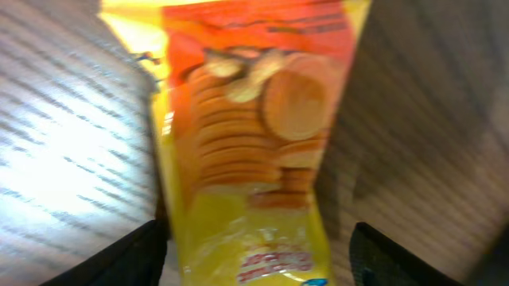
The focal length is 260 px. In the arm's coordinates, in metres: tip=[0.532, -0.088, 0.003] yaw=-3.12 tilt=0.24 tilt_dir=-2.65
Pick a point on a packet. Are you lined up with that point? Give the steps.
Packet: at (246, 59)
Where the gripper would land: (254, 234)
Error right in the picture ~ -0.006 m
Error up in the picture ~ 0.062 m
Picture right, in the arm's axes = (cos(yaw), sin(yaw)) = (cos(-3.12), sin(-3.12)) = (-1.000, -0.022)
Picture up, in the arm's axes = (-sin(yaw), cos(yaw)) = (0.022, -1.000)
Move = error right * picture right + error up * picture up = -0.006 * (-1.000, -0.022) + 0.062 * (0.022, -1.000) = (0.007, -0.062) m
Target = tip + move = (0.532, -0.088) + (0.007, -0.062) = (0.539, -0.150) m
Distance to move = sqrt(0.007**2 + (-0.062)**2) = 0.062 m
Lined up (within 0.02 m)? 0.062 >= 0.02, so no
